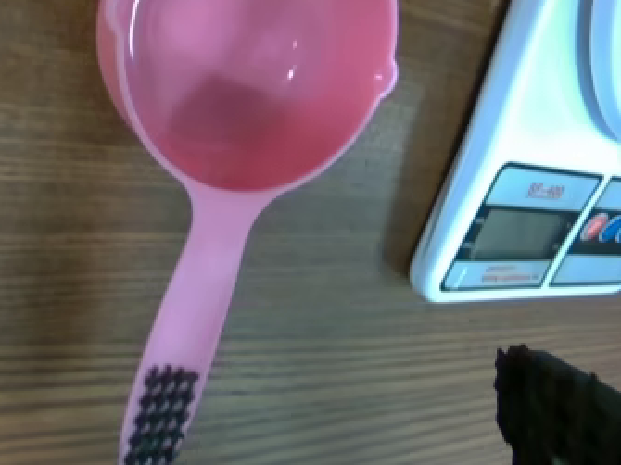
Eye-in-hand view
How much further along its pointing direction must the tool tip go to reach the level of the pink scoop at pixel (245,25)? ~3.7 in
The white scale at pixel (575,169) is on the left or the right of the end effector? right
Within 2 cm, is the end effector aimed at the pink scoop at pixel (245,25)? no
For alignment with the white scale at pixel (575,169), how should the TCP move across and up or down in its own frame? right: 5.2 in, then down: 1.2 in
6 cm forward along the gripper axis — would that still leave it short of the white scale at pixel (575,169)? yes
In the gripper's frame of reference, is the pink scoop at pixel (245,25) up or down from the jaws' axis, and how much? up: 1.3 in
